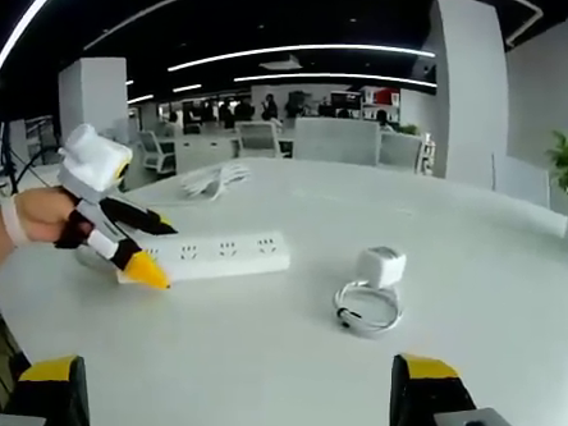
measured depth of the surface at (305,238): 399 mm
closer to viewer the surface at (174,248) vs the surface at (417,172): the surface at (174,248)
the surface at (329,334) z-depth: 213 mm
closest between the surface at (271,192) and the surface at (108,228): the surface at (108,228)
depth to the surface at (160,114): 4841 mm
